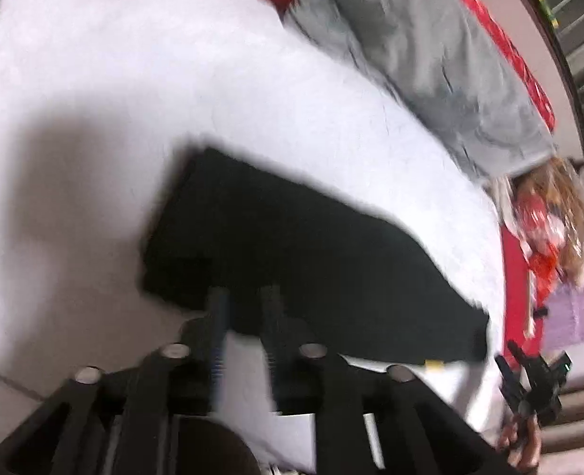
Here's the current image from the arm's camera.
Input: depth from camera for the spot at 457,150
Output: 55.7 centimetres.
Input: Can the camera see the folded black fabric pants right now? Write 1 for yes and 0 for no.
Output: 1
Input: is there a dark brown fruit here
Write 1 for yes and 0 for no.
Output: 0
